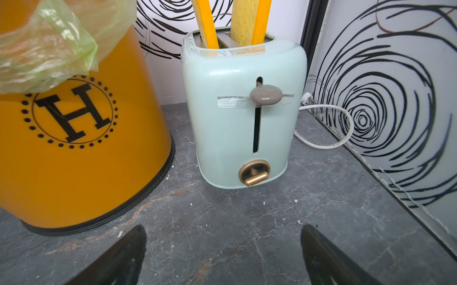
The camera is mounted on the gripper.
To line up on the yellow bin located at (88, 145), the camera view shows the gripper should go up.
To be in line with the yellow bin, the fingertips should slide 136 mm left.
Moving straight along its axis, the tool tip reaches the level of the yellow bin after 76 mm.
